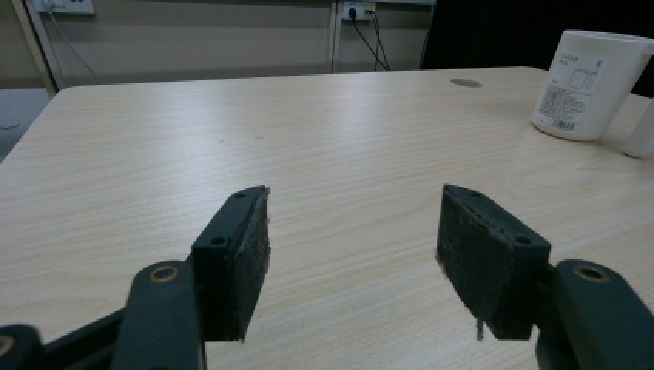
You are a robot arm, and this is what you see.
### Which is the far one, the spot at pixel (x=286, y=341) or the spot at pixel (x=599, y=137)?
The spot at pixel (x=599, y=137).

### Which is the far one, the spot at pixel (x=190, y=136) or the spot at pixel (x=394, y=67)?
The spot at pixel (x=394, y=67).

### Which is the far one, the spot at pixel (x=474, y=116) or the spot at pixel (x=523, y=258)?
The spot at pixel (x=474, y=116).

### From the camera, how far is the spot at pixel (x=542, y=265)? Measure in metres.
0.065 m.

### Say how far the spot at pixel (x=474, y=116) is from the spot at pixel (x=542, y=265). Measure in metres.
0.375 m.

